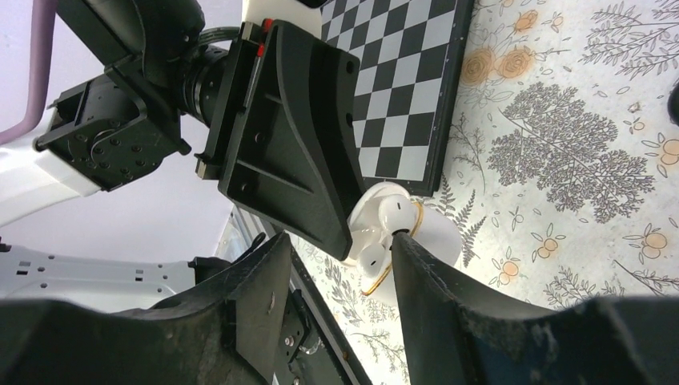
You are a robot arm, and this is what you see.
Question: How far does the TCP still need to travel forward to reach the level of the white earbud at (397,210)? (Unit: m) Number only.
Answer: 0.014

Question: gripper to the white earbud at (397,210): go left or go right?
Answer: right

